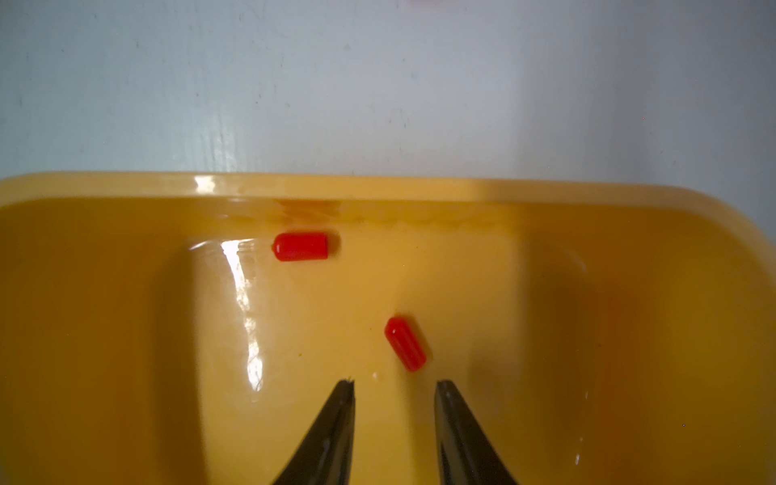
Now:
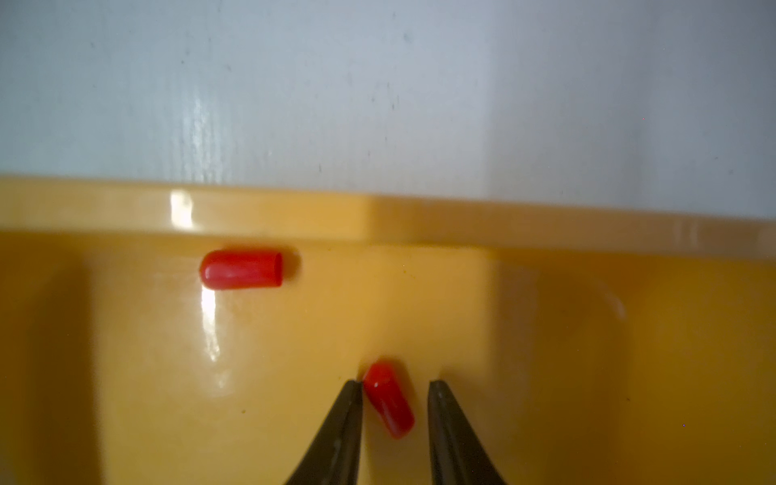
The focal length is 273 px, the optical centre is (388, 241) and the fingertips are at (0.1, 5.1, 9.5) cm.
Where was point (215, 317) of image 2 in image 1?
[279, 284]
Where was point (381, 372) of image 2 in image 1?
[397, 323]
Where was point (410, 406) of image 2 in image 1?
[423, 350]
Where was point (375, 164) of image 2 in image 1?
[393, 167]
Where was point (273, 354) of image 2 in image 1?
[321, 312]
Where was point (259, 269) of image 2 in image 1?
[311, 246]
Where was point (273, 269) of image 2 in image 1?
[322, 245]
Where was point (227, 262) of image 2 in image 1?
[290, 241]
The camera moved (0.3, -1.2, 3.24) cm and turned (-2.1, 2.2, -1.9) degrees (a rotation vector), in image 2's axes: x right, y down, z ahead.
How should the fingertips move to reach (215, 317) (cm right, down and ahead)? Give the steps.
Same point in image 1: (279, 284)
Lens distortion: small
Corrected for the turn = (279, 284) rotated by (2.1, -2.2, 1.9) degrees = (266, 271)
Shift in x = 266 − 215 = 51 px
Pixels from centre = 266 − 388 = -122 px
Depth = (focal length × move right − pixels from centre × move ahead) / shift = (273 × 0.3 − (-122) × 3.24) / 51 = (81.9 − (-395.28)) / 51 = 477.18 / 51 = 9.4 cm
Right of the camera ≈ -6.0 cm
Down from the camera ≈ 2.4 cm
From the fingertips = (right, down, depth) − fingertips = (-6.0, 2.4, 9.4) − (0.1, 5.1, 9.5) = (-6.1, -2.7, -0.1) cm
Between the fingers? no
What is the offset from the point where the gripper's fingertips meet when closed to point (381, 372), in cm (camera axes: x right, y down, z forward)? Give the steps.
Same point in image 1: (397, 323)
Lens distortion: small
Corrected for the turn = (397, 323) rotated by (2.1, -2.2, 1.9) degrees = (384, 312)
Shift in y = 312 − 372 = -60 px
Pixels from centre = 312 − 241 = 71 px
Depth = (focal length × move down − pixels from centre × move ahead) / shift = (273 × (-1.2) − 71 × 3.24) / (-60) = (-327.6 − 230.04) / (-60) = -557.64 / (-60) = 9.3 cm
Right of the camera ≈ -0.3 cm
Down from the camera ≈ 4.2 cm
From the fingertips = (right, down, depth) − fingertips = (-0.3, 4.2, 9.3) − (0.1, 5.1, 9.5) = (-0.4, -0.9, -0.2) cm
Between the fingers? yes
